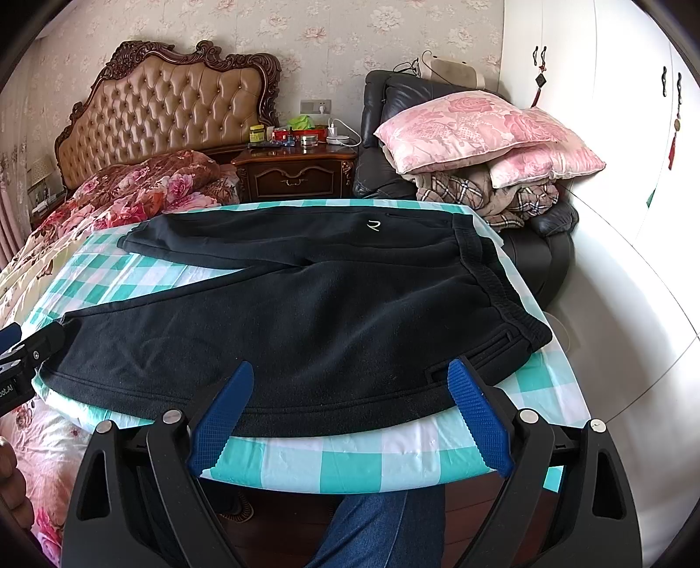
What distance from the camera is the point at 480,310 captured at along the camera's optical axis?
0.309 metres

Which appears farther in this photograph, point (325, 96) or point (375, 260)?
point (325, 96)

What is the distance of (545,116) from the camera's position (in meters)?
0.723

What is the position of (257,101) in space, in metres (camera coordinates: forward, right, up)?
(1.129, -0.512, 1.020)

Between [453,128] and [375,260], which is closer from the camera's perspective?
[375,260]

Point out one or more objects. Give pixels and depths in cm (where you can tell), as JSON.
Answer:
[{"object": "waistband", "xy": [495, 280], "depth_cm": 35.1}, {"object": "white wardrobe", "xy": [613, 131]}]

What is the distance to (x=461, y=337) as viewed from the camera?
0.931 ft

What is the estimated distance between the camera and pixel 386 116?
1046 millimetres

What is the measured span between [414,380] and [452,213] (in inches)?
15.05

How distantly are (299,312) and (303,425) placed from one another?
0.137 m

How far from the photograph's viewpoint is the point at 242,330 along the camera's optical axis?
0.990ft

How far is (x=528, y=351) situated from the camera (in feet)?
0.865

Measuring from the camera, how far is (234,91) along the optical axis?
105.9 cm

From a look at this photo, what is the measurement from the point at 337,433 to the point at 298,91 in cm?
158.1

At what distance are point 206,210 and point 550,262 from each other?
1113 millimetres

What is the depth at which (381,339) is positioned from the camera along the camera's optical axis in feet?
0.914

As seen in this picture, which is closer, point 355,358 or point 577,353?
point 355,358

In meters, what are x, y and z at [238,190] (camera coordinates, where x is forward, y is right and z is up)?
(1.139, -0.544, 0.475)
